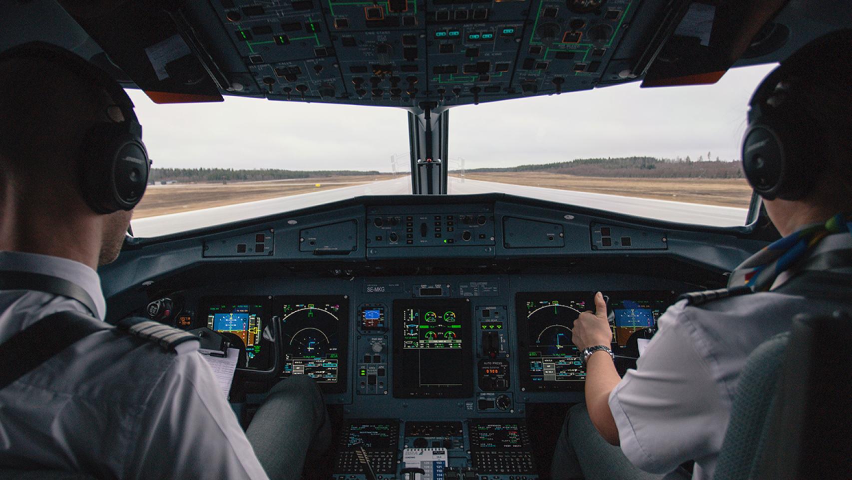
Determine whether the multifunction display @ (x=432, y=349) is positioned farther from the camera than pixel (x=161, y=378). Yep.
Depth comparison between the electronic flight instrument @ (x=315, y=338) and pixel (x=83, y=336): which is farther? The electronic flight instrument @ (x=315, y=338).
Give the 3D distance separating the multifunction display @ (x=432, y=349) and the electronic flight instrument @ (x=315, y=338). 24.3 centimetres.
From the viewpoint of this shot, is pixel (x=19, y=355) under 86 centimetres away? Yep.
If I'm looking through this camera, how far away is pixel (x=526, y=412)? 102.3 centimetres.
